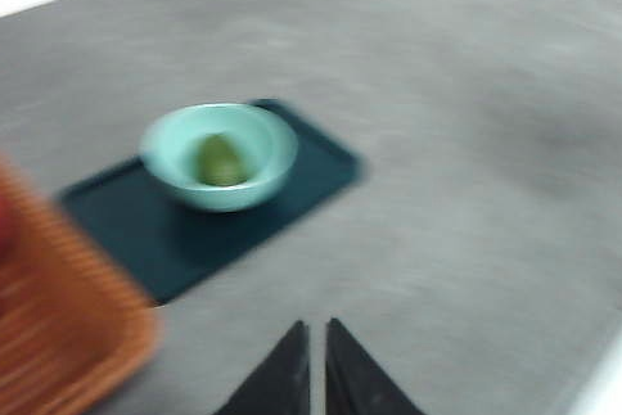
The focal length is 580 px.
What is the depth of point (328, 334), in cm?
11.3
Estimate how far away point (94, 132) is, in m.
0.62
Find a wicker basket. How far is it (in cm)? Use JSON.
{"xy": [72, 328], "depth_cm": 44.3}
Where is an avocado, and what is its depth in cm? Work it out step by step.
Location: (221, 167)
Opposite edges: (196, 166), (239, 156)
Size in the image = sqrt((239 - 196)**2 + (166 - 156)**2) = 44 px
Physical size ~ 4.0 cm
Depth = focal length * physical size / size in the image = 580 * 4.0 / 44 = 52.7 cm
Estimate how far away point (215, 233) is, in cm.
52.8
